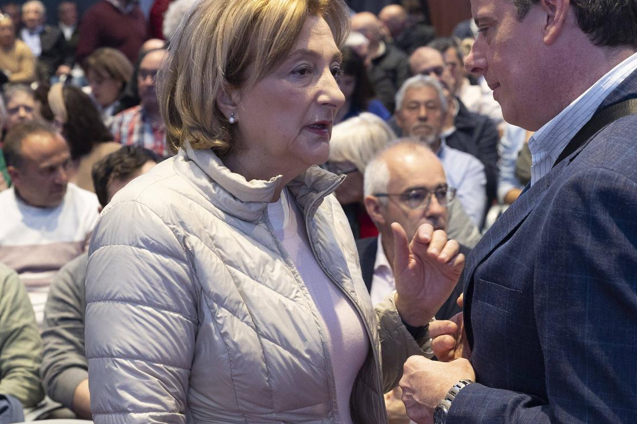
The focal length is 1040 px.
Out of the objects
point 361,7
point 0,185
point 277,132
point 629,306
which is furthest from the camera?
point 361,7

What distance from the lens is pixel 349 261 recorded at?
1704mm

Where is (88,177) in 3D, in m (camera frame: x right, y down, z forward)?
(-1.03, -0.15, 4.63)

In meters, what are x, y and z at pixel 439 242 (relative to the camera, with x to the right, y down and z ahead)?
(0.20, 0.05, 1.71)

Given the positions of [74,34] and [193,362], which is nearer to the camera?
[193,362]

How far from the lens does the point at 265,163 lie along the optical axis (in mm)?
1604

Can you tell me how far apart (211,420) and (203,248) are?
250 millimetres

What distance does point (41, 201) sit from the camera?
382cm

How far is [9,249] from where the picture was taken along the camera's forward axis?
3.77 m

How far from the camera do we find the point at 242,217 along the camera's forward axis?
1.53 metres

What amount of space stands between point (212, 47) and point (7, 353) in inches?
71.5

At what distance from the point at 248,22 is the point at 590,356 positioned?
2.31ft

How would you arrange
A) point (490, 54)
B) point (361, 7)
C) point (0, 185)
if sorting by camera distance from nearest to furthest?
point (490, 54) → point (0, 185) → point (361, 7)

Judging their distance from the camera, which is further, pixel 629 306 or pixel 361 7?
pixel 361 7

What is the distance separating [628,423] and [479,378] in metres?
0.25

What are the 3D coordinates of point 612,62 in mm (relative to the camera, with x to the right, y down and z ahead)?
(358, -182, 1274)

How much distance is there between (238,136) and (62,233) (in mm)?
2352

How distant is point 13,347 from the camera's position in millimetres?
3052

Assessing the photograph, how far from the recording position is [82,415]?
9.56 ft

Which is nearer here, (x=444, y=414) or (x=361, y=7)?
(x=444, y=414)

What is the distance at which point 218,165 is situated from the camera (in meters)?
1.53

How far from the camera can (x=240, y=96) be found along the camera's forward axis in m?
1.56

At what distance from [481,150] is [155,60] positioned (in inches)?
67.9
